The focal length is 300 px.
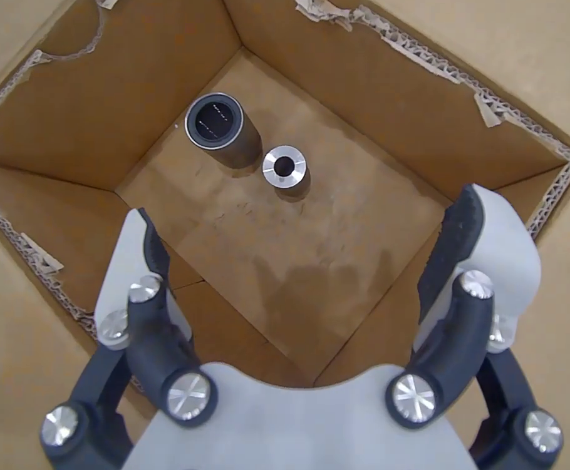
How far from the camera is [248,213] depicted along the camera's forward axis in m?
0.307

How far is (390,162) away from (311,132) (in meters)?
0.087

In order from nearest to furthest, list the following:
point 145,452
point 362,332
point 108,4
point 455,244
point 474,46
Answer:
point 145,452
point 455,244
point 474,46
point 108,4
point 362,332

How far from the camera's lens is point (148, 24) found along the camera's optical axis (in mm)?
218

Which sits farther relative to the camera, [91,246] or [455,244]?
[91,246]

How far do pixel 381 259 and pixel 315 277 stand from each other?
2.58 inches

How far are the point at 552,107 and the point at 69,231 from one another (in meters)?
0.301

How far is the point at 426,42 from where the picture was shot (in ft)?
0.449

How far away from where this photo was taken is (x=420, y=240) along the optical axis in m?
0.279

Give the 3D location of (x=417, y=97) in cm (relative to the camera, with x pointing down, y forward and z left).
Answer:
(-8.7, 17.4, -8.4)

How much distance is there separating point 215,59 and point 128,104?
0.101m

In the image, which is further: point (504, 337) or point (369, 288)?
point (369, 288)

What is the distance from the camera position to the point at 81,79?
8.44 inches

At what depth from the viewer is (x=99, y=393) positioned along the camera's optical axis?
79mm

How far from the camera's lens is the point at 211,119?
0.843 ft

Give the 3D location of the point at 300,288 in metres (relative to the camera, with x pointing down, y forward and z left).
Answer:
(0.051, 0.296, -0.014)

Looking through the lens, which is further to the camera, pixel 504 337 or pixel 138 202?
pixel 138 202

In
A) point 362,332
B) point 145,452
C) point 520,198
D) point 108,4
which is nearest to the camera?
point 145,452

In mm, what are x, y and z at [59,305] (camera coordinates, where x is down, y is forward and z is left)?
(38, 171, 120)

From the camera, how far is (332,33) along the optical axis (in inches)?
6.94

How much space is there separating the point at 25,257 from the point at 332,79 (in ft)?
0.787

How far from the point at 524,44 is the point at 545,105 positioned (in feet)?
0.110

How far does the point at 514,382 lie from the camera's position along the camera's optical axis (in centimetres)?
7.3
